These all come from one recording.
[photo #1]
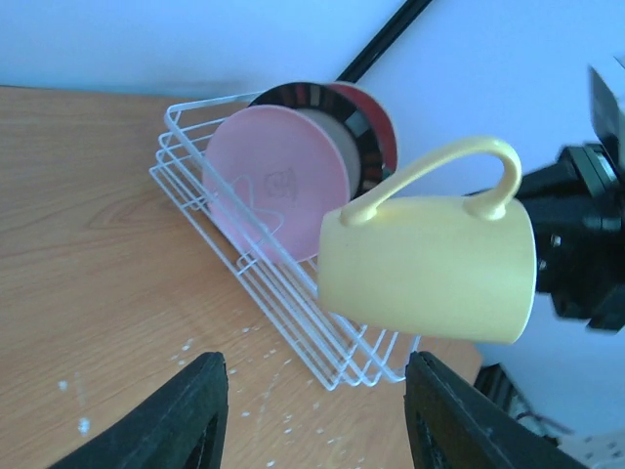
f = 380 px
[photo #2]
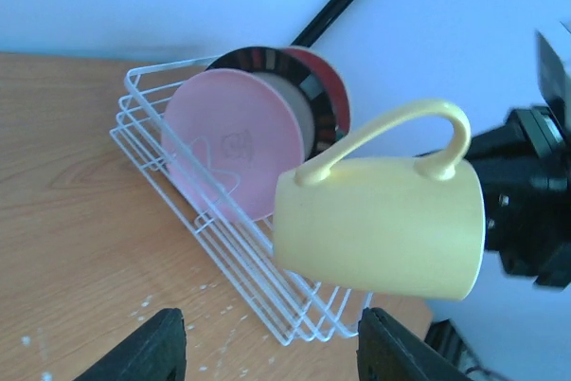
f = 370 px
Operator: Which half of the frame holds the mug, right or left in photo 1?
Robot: right
